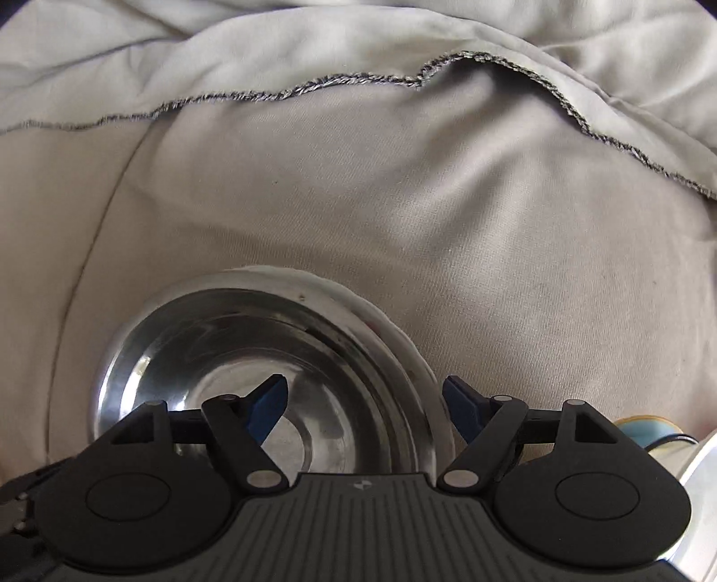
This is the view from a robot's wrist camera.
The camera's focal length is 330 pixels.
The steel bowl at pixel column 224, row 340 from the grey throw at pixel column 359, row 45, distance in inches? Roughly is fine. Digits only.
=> 10
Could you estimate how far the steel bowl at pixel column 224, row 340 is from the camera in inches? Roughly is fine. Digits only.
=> 5
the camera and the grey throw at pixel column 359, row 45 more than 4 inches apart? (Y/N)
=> Y
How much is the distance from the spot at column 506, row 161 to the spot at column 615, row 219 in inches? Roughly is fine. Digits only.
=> 4
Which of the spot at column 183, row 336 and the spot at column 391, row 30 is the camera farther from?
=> spot at column 391, row 30
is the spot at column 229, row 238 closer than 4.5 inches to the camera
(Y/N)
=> N
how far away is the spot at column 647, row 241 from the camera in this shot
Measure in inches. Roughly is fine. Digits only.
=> 8
